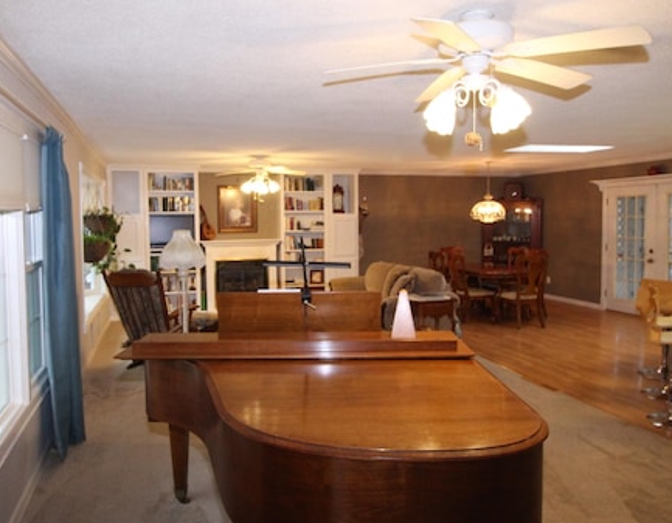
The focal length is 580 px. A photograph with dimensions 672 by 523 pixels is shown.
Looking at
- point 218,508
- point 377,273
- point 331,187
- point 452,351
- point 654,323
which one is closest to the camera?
point 452,351

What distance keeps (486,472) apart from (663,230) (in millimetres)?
7350

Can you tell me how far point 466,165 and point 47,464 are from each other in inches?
259

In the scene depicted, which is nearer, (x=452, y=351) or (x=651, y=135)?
(x=452, y=351)

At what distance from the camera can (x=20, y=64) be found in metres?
3.00

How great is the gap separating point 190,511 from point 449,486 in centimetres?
200

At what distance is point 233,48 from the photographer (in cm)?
269

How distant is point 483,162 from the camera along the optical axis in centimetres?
799

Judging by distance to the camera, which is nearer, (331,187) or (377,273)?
(377,273)

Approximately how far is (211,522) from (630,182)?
7286mm

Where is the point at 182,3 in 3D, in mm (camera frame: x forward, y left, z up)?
(2148, 548, 933)

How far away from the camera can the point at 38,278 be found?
3752 mm

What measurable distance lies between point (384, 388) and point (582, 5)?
1549 mm

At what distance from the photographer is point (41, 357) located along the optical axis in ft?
12.3

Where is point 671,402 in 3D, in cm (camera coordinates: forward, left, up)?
(409, -247, -104)

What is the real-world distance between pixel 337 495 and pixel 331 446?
0.41 ft

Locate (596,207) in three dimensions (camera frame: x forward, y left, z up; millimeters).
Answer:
(8648, -4050, 843)

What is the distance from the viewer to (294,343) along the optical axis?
102 inches

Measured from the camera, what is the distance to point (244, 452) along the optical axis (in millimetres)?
1728

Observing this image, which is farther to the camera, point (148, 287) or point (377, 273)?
point (377, 273)

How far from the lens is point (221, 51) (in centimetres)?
274

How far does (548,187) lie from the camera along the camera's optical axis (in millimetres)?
9689

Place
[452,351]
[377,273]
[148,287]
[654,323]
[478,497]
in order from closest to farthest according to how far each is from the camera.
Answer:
[478,497]
[452,351]
[654,323]
[148,287]
[377,273]
